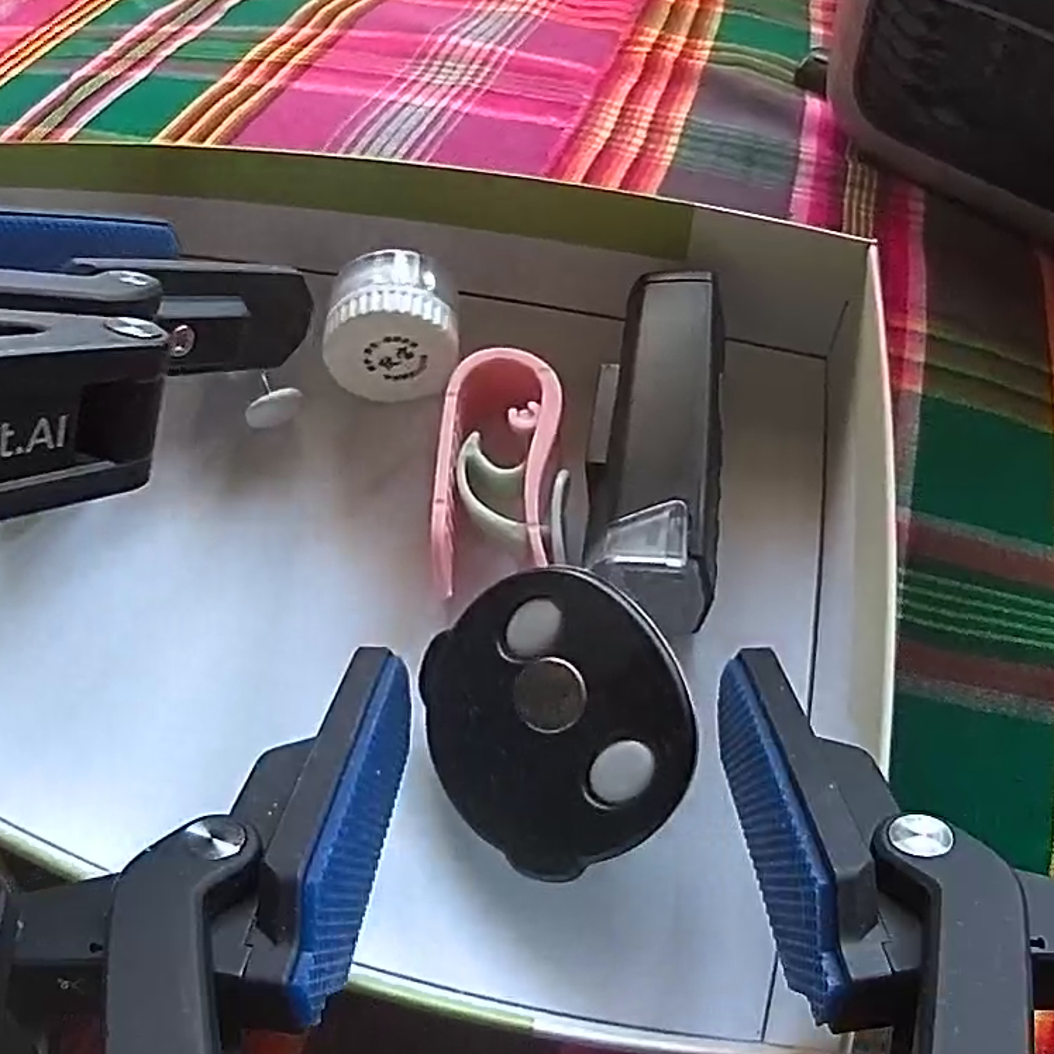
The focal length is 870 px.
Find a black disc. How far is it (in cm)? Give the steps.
Position in the image: (560, 743)
Edges: (490, 586), (624, 855)
Size in pixels = sqrt((624 - 490)**2 + (855 - 586)**2) = 301 px
Actual size ~ 4.3 cm
Distance from the camera = focal length * actual size / size in pixels = 870 * 4.3 / 301 = 12.4 cm
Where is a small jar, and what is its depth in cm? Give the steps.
Position in the image: (391, 334)
Edges: (384, 250), (393, 403)
Size in pixels = sqrt((393 - 384)**2 + (403 - 250)**2) = 153 px
Actual size ~ 3.1 cm
Distance from the camera = focal length * actual size / size in pixels = 870 * 3.1 / 153 = 17.6 cm
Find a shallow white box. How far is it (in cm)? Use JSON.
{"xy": [860, 496], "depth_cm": 14.2}
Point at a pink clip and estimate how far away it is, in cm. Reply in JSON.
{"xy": [493, 468], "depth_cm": 15.4}
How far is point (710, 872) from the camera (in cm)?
12.4
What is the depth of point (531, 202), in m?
0.173
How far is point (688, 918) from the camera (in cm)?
12.0
